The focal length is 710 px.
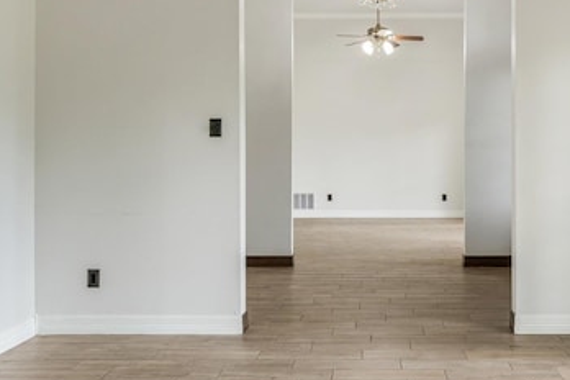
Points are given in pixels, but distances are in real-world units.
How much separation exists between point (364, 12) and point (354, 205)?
141 inches

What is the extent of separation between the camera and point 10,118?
4682 mm

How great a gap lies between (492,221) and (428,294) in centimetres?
178

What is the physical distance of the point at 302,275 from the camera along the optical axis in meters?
7.14

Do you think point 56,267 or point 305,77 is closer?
point 56,267

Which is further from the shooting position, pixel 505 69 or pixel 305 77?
pixel 305 77

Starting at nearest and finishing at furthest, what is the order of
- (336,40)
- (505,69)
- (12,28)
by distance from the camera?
(12,28), (505,69), (336,40)

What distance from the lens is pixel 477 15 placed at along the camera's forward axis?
727 centimetres

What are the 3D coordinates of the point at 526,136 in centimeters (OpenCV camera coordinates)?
(159, -35, 450)

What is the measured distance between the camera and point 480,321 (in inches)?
197

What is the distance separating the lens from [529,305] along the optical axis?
4.57m

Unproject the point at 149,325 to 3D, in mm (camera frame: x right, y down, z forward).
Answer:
(-883, 894, 4929)

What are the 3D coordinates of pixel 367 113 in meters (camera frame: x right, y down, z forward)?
(1.55, -1.43, 13.10)

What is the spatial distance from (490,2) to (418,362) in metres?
4.56

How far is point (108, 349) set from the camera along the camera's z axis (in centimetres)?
462

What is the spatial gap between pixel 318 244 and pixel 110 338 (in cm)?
483

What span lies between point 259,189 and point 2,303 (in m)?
3.51

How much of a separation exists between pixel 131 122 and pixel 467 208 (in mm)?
4014

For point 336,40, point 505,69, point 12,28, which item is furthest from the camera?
point 336,40

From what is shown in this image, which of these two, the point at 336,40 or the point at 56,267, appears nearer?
the point at 56,267

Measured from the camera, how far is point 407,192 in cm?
1309

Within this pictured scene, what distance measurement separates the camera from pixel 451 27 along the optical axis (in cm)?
1267

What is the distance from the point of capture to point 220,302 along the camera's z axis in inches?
192
